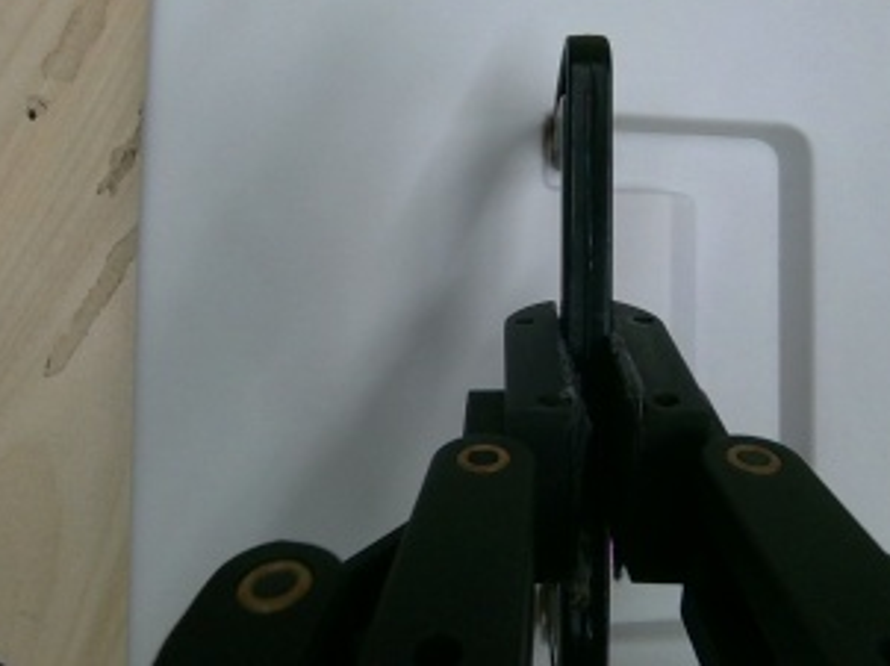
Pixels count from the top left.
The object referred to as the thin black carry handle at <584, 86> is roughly 4.9 cm long.
